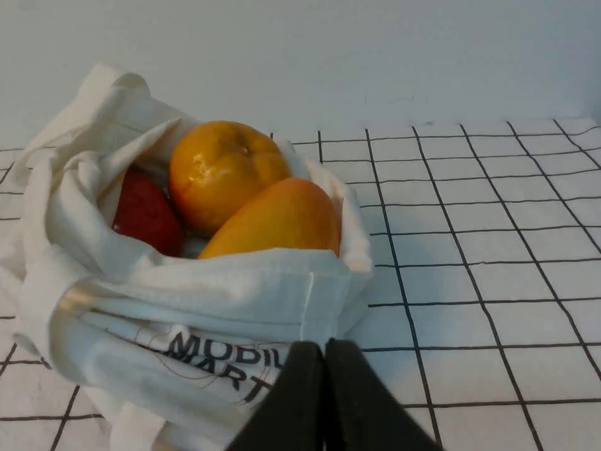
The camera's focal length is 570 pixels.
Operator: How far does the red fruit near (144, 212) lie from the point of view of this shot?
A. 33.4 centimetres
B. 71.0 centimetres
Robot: A.
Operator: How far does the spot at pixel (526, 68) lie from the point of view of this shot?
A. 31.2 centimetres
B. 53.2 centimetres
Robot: B.
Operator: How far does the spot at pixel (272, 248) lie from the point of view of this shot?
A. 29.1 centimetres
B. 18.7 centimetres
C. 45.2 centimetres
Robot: A.
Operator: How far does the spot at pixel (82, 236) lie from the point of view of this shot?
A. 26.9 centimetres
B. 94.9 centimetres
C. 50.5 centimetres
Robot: A.
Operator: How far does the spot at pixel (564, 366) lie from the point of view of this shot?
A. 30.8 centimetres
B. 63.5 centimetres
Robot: A.
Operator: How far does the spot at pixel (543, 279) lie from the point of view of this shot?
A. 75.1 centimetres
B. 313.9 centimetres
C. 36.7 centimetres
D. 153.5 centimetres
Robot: C.
